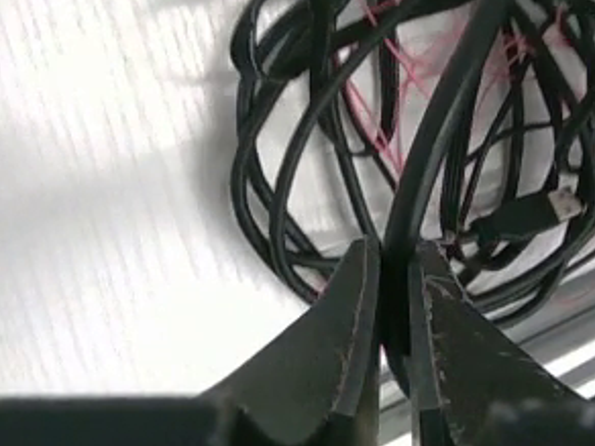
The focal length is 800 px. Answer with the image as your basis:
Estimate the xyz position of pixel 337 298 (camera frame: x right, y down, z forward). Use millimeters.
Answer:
(6, 10, 113)

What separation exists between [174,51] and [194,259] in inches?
2.76

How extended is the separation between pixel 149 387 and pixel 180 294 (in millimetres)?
33

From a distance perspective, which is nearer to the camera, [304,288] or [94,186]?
[94,186]

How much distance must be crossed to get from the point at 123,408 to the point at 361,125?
26.1 cm

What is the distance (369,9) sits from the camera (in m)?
0.280

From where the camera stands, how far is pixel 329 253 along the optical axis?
30.0cm

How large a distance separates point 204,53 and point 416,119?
0.086 metres

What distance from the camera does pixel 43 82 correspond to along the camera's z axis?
253 millimetres

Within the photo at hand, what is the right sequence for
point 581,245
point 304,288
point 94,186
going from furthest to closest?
point 581,245
point 304,288
point 94,186

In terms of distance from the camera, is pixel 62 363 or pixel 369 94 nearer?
pixel 62 363

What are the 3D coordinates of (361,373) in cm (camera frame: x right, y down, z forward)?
(0.7, 1.6, 8.8)

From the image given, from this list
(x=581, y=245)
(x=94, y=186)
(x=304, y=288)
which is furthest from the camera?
(x=581, y=245)

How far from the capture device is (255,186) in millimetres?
276

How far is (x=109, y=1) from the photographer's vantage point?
0.256 metres

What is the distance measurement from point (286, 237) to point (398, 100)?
0.066 metres

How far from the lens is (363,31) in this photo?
0.912 ft

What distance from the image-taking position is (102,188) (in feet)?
0.869

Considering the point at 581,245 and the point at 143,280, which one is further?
the point at 581,245

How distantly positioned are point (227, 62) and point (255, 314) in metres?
0.090

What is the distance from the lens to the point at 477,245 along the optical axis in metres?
0.313

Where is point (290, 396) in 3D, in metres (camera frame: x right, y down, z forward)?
(0.000, 0.017, 0.080)

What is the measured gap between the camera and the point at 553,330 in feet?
1.161
